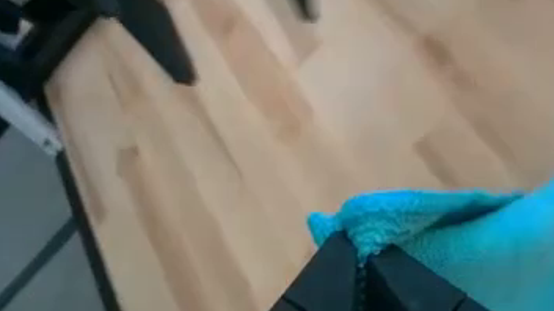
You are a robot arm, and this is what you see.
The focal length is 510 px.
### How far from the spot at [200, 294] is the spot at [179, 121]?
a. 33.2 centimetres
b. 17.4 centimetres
b

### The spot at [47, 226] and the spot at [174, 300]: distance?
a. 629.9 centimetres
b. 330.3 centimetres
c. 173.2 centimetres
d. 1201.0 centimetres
c

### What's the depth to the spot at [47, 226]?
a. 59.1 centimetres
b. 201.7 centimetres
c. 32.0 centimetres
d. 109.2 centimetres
b

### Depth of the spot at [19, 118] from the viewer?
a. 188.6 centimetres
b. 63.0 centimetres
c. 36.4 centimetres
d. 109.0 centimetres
b

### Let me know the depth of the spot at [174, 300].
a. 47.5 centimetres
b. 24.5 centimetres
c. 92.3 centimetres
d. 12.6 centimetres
a

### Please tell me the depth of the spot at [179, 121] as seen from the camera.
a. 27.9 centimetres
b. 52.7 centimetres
b

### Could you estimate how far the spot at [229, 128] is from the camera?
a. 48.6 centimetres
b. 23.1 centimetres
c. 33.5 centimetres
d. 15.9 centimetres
a

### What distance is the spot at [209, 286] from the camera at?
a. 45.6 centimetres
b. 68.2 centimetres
a

